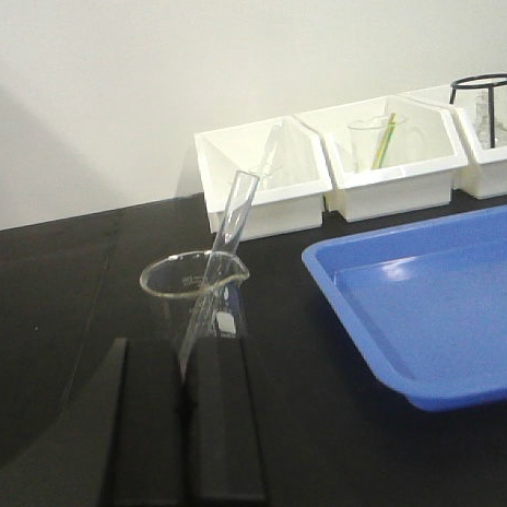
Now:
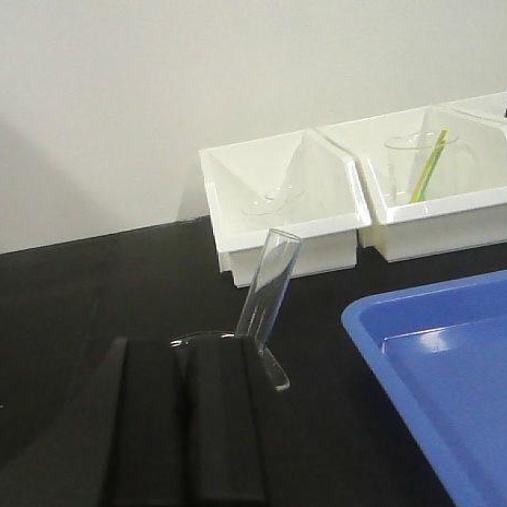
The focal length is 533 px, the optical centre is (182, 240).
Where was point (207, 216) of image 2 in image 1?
[201, 192]
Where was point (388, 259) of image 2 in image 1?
[348, 219]
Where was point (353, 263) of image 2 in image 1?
[319, 223]
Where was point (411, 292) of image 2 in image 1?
[357, 236]
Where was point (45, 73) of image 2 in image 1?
[62, 68]
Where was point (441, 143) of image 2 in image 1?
[392, 124]
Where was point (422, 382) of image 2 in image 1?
[359, 299]
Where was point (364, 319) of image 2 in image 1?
[320, 256]
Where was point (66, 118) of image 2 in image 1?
[79, 107]
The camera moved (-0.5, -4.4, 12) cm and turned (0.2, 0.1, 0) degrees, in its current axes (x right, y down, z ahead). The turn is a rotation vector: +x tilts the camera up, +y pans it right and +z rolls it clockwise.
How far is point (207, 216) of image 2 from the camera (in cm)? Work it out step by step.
In image 1: (201, 192)
Lens distortion: small
Corrected for the turn = (201, 192) rotated by (-0.2, -0.1, 0) degrees = (200, 194)
Disparity in y = 194 - 216 = -22 px
Pixels from centre = 194 - 240 = -46 px
Depth = (focal length * move down - pixels from centre * move ahead) / disparity = (533 * (-4.4) - (-46) * 12) / (-22) = (-2345.2 - (-552)) / (-22) = -1793.2 / (-22) = 81.5 cm
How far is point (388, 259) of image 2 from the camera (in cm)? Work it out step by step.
In image 1: (348, 219)
Lens distortion: small
Corrected for the turn = (348, 219) rotated by (-0.2, -0.1, 0) degrees = (347, 221)
Disparity in x = 347 - 388 = -41 px
Pixels from centre = 347 - 182 = 165 px
Depth = (focal length * move right - pixels from centre * move ahead) / disparity = (533 * (-0.5) - 165 * 12) / (-41) = (-266.5 - 1980) / (-41) = -2246.5 / (-41) = 54.8 cm
